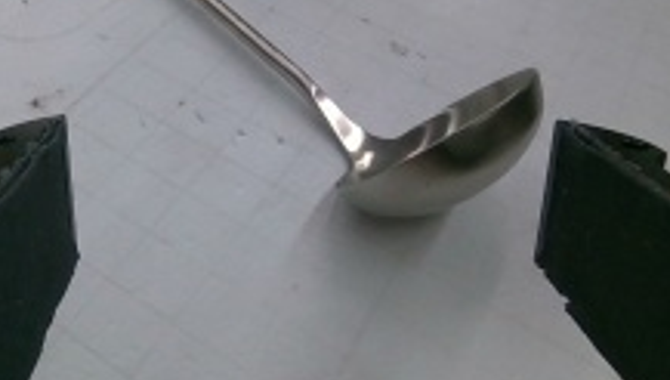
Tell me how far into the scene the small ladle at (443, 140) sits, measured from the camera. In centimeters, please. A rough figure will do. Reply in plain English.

The camera sees the small ladle at (443, 140) at a depth of 20 cm.

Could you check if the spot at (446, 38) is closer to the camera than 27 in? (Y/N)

Y

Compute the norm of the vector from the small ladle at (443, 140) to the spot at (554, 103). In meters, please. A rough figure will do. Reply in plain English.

The straight-line distance between the small ladle at (443, 140) and the spot at (554, 103) is 0.10 m.

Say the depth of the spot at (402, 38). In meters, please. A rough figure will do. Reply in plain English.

In camera coordinates, the spot at (402, 38) has a depth of 0.29 m.

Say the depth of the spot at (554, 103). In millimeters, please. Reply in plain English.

Relative to the camera, the spot at (554, 103) sits at a depth of 281 mm.

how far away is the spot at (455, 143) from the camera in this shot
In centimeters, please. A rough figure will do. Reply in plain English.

The spot at (455, 143) sits 20 cm from the camera.

